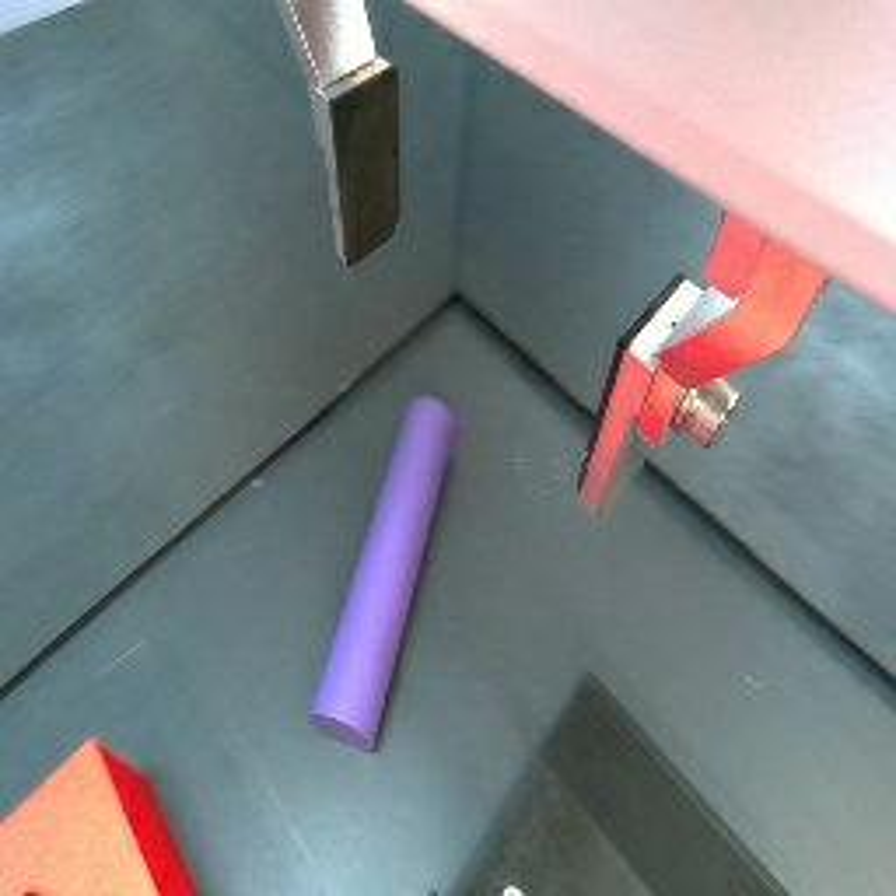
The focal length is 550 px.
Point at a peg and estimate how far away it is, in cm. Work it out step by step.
Pixel: (386, 568)
Edges: (357, 563), (418, 579)
Apparent size = √((418 − 357)² + (579 − 563)²) = 63 px
Physical size ≈ 3.2 cm
Distance from the camera = focal length × physical size ÷ apparent size = 550 × 3.2 ÷ 63 = 27.9 cm
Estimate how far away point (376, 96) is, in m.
0.135
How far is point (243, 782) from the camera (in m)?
0.266
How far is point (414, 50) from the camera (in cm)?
38.4
